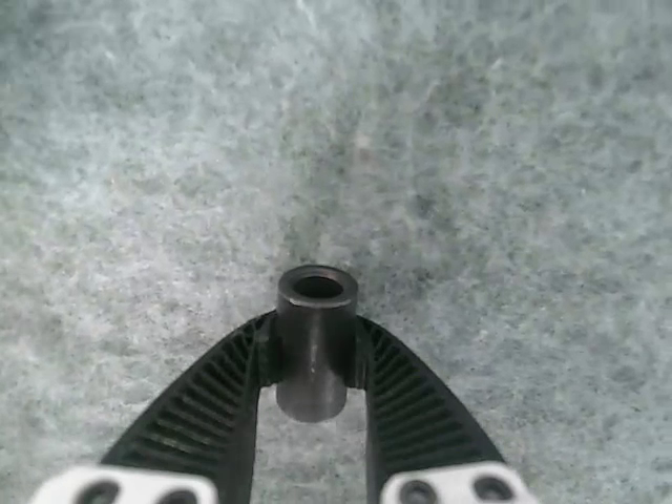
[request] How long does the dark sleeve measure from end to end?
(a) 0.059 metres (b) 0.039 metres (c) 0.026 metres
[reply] b
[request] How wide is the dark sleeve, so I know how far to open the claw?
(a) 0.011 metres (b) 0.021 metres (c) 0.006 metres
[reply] b
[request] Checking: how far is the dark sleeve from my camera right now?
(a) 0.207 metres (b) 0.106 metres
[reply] b
